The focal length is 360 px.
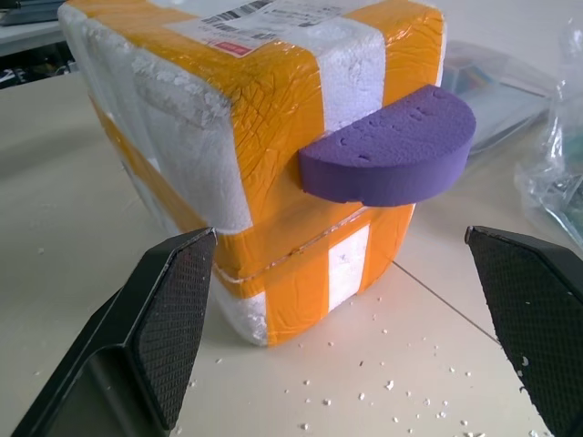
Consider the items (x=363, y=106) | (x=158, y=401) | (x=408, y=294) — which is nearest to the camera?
(x=158, y=401)

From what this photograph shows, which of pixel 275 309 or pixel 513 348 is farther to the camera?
pixel 275 309

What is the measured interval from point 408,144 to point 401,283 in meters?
0.20

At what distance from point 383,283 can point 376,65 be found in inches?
8.40

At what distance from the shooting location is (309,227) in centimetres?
18.8

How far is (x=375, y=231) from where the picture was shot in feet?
0.83

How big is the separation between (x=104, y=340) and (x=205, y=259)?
40mm

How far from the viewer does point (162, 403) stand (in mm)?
66

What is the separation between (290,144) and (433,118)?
65mm

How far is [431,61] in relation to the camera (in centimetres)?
16.5

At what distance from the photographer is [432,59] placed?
0.539ft

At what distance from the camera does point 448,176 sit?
0.14m

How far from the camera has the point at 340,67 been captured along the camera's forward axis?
132 millimetres

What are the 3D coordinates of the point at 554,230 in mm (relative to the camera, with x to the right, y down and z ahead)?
(237, 11, 316)

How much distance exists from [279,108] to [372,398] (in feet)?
0.69

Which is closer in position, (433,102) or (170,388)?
(170,388)

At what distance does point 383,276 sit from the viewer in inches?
12.58

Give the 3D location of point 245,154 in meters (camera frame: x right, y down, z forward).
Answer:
(-0.015, -0.022, 0.124)

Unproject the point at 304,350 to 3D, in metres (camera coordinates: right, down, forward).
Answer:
(0.013, 0.101, 0.273)

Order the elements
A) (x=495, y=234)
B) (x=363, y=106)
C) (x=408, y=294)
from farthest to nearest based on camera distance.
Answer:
(x=408, y=294), (x=363, y=106), (x=495, y=234)

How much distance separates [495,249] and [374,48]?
0.09 meters

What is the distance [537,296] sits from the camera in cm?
7.2

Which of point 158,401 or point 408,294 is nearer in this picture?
point 158,401
